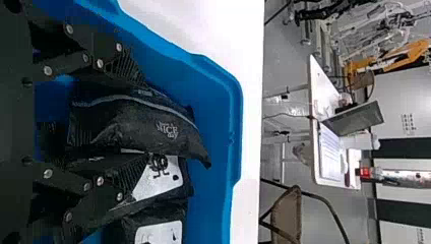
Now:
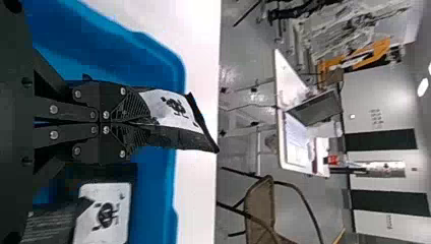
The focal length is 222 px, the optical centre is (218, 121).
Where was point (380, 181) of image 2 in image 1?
[411, 192]
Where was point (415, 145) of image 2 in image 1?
out of view
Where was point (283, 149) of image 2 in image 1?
[317, 163]
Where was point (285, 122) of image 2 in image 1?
[319, 133]
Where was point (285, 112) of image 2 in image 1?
[319, 122]
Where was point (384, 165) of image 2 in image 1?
[416, 174]
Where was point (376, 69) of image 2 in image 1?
[411, 71]
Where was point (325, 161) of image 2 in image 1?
[357, 172]
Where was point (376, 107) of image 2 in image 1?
[409, 112]
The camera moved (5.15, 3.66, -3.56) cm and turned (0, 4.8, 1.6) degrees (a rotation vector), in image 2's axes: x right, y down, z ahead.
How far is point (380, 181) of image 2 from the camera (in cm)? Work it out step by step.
Same point in image 1: (411, 192)
Lens distortion: small
Corrected for the turn = (411, 192) rotated by (0, -4.8, -1.6) degrees = (382, 183)
Disparity in x = 382 - 380 = 2 px, too small to triangulate
Estimated depth ~ 682.7 cm
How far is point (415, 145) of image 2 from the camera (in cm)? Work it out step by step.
Same point in image 1: out of view, so can't triangulate
Estimated depth ~ 644.4 cm
